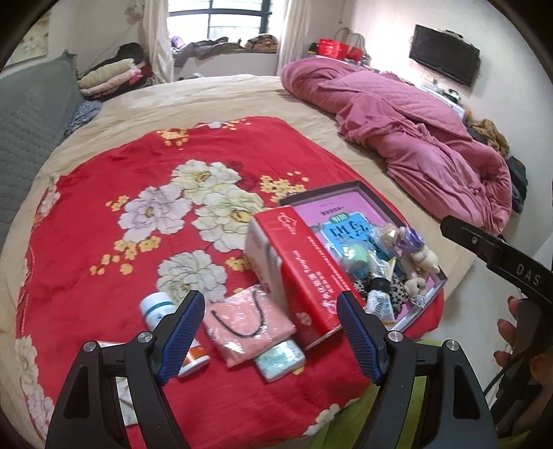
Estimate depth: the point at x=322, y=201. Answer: Around 17.2 in.
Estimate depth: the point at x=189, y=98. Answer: Around 35.3 in.
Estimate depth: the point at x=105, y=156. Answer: Around 17.9 in.
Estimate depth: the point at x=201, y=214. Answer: Around 15.2 in.
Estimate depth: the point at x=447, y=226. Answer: Around 5.1 in.
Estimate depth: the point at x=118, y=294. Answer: Around 10.3 in.
